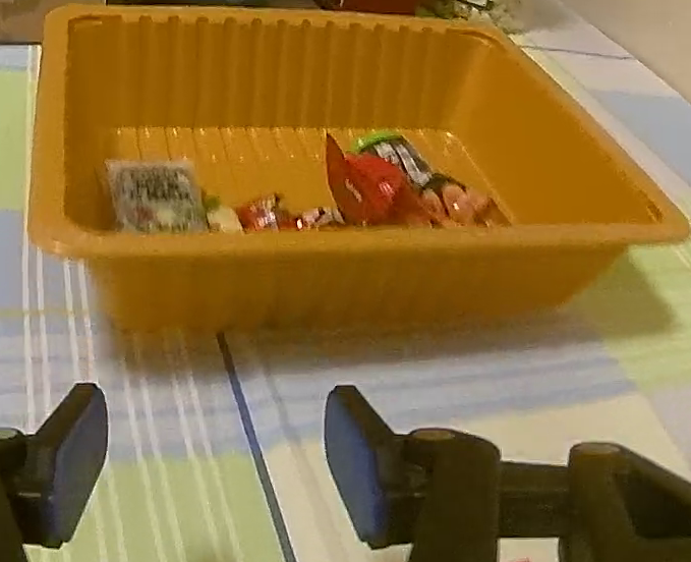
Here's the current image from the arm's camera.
What distance separates point (237,539) from the camera in cm? Return JSON.
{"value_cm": 23.7}
What's the as-the-crow-flies distance from point (237,539) to point (671,238) in cm? Return JSON.
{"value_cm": 21.4}
Which is farther from the spot the photo was taken from, point (83,116) or point (664,236)? Return JSON.
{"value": "point (83,116)"}
which of point (304,65) and point (386,482) does the camera see from farther away
Return JSON.
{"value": "point (304,65)"}
